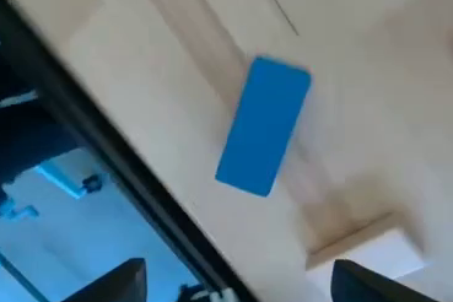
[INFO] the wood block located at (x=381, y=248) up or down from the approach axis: Down.
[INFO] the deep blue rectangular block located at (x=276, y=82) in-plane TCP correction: Right 25 mm, then up 44 mm.
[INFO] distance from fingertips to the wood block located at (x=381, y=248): 147 mm.
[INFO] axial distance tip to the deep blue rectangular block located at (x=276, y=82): 114 mm.
